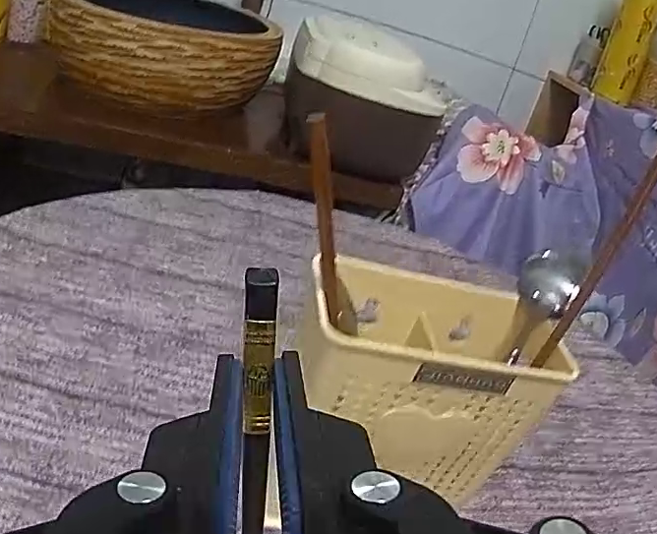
Point (339, 523) is how far from point (469, 64)?
1. 260.7 centimeters 2. 135.6 centimeters 3. 70.5 centimeters 4. 36.7 centimeters
2

dist point (487, 46) to point (106, 100)?
1. 23.4 centimeters 2. 45.3 centimeters 3. 87.5 centimeters 4. 12.1 centimeters
3

What distance is point (339, 523) from the camera at?
1. 13.7 centimeters 2. 4.3 centimeters 3. 7.7 centimeters
3

Tell me how far it is between point (12, 458) and point (200, 486).
1. 29.0 centimeters 2. 16.3 centimeters
1

